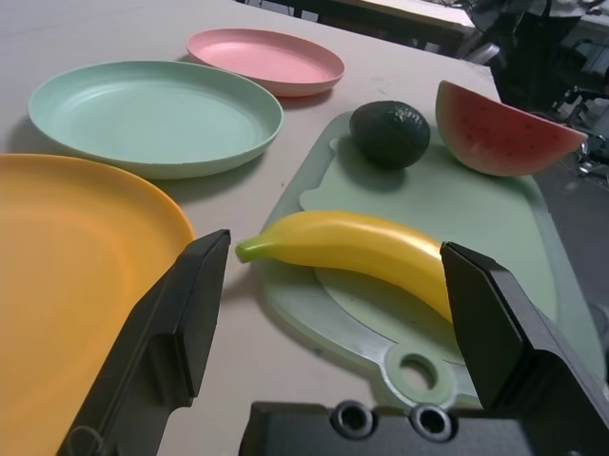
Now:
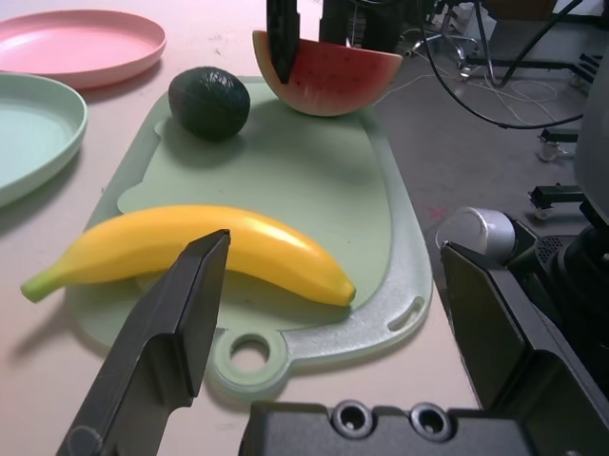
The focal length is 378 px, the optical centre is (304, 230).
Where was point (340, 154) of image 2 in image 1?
[500, 212]
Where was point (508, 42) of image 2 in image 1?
out of view
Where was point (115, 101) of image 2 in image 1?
[294, 112]
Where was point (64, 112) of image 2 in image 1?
[257, 111]
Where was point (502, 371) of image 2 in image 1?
on the gripper
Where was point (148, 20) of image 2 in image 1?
[332, 53]
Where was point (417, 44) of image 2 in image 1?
hidden
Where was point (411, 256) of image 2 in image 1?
[579, 333]
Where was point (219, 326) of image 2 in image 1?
[387, 337]
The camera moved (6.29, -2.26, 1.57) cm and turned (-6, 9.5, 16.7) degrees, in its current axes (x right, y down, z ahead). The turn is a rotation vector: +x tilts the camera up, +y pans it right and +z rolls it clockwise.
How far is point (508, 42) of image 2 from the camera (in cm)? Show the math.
Same point in image 1: out of view, so can't triangulate
Depth ≈ 275.3 cm
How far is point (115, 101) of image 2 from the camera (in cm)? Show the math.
Same point in image 1: (294, 112)
Lens distortion: small
Corrected for the turn = (294, 112) rotated by (6, -9.5, -16.7) degrees = (188, 82)
Shift in x = 188 - 115 = 73 px
Pixels from centre = 188 - 304 = -116 px
Depth = (focal length * move right - pixels from centre * move ahead) / shift = (378 * 6.29 - (-116) * 1.57) / 73 = (2377.62 - (-182.12)) / 73 = 2559.74 / 73 = 35.1 cm
